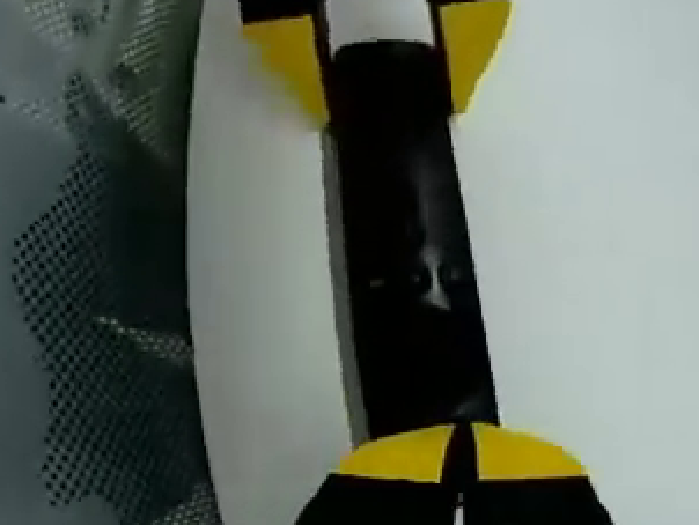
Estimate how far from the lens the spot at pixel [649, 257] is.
approximately 14.4cm

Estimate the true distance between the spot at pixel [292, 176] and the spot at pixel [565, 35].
approximately 12.1cm

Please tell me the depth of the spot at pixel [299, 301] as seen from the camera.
approximately 15.5cm

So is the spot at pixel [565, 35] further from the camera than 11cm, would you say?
yep

